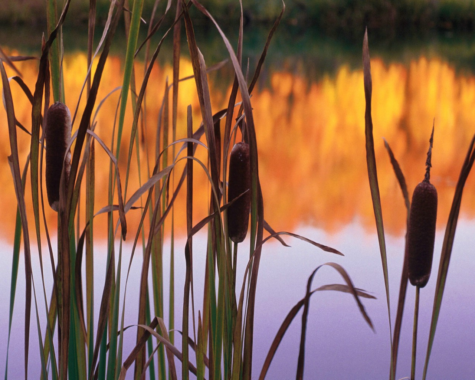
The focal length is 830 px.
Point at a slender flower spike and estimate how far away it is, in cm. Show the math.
Position in the image: (422, 227)
Endpoints: (417, 286), (433, 129)
Apparent size = sqrt((433 - 417)^2 + (286 - 129)^2) = 158 px
Physical size: about 24.4 cm
Depth = focal length * physical size / apparent size = 830 * 24.4 / 158 = 128.2 cm
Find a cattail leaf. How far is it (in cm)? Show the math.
Position in the image: (374, 176)
Endpoints: (365, 30), (391, 377)
Apparent size = sqrt((391 - 365)^2 + (377 - 30)^2) = 348 px
Physical size: about 52.0 cm
Depth = focal length * physical size / apparent size = 830 * 52.0 / 348 = 124.0 cm
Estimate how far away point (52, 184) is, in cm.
132.0
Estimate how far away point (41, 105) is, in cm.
132.1
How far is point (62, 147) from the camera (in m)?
1.289
